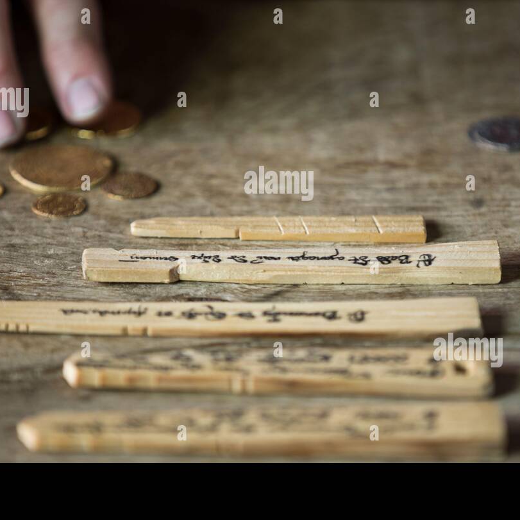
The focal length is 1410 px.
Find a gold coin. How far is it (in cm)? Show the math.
Pixel: (59, 167)
Edge pixels: (9, 170), (113, 165)
Size in the image = √((113 − 9)² + (170 − 165)²) = 104 px
Physical size ≈ 3.5 cm
Distance from the camera = focal length × physical size / size in the image = 1410 × 3.5 / 104 = 47.5 cm
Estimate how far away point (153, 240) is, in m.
0.44
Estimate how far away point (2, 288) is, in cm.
41.3
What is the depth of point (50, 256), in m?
0.43
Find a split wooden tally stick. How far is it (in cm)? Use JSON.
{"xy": [219, 318], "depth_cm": 39.3}
